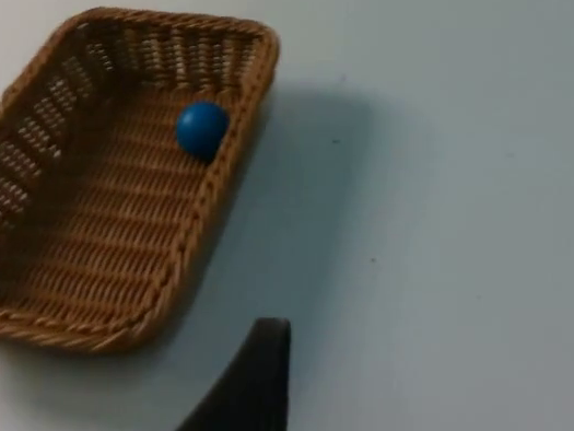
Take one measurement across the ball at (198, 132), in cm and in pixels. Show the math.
True size ≈ 4.5 cm
Endpoints: (188, 153), (213, 103)
Apparent size = √((213 − 188)² + (153 − 103)²) = 56 px
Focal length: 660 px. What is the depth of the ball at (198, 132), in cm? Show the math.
Distance from the camera = focal length × true size / apparent size = 660 × 4.5 / 56 = 53.0 cm
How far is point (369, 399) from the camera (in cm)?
40.5
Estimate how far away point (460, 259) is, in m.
0.465
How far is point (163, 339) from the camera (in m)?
0.444
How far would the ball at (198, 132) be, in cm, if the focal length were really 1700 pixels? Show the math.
Distance from the camera = focal length × true size / apparent size = 1700 × 4.5 / 56 = 136.6 cm
